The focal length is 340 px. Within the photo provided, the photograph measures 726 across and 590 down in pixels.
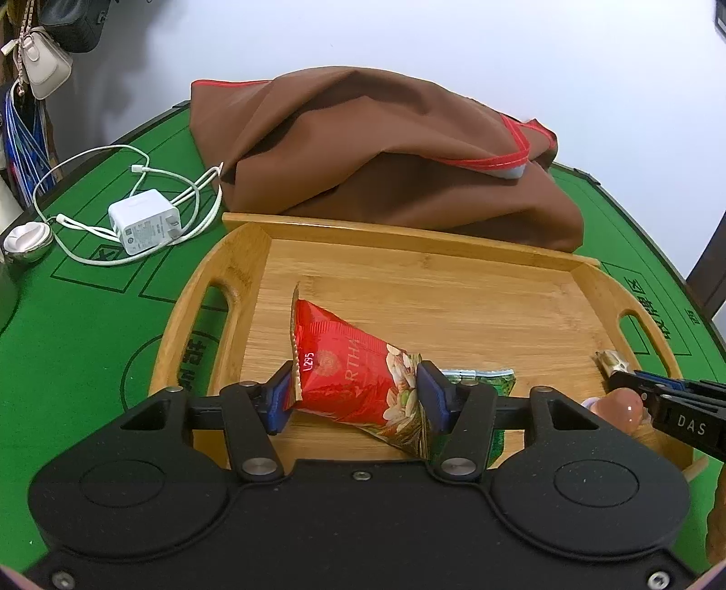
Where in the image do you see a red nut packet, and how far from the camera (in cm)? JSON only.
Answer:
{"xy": [354, 371], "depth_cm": 13.3}

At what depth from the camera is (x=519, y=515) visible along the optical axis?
4.3 cm

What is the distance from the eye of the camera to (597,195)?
59.7 centimetres

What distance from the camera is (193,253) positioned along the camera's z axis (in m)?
0.256

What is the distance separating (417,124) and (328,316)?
0.191 metres

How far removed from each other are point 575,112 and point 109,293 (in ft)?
2.951

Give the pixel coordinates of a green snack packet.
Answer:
[490, 378]

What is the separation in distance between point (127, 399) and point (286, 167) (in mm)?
196

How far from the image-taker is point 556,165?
2.166 feet

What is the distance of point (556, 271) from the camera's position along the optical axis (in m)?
0.304

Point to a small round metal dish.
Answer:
[27,241]

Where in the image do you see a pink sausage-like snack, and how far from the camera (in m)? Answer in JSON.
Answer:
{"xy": [621, 406], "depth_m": 0.153}

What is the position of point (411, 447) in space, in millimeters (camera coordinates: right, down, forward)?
(24, 76, 145)

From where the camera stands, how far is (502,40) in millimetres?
520

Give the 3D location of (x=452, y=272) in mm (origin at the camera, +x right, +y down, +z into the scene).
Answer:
(75, -12, 272)

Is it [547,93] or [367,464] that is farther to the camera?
[547,93]

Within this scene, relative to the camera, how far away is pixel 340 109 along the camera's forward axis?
0.254 metres

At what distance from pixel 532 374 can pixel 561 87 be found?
708 millimetres

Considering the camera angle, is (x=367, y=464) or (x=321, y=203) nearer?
(x=367, y=464)

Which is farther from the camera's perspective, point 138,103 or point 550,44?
point 138,103

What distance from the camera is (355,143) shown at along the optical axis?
0.740 feet

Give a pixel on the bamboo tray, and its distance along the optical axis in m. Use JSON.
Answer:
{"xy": [408, 281], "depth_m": 0.255}
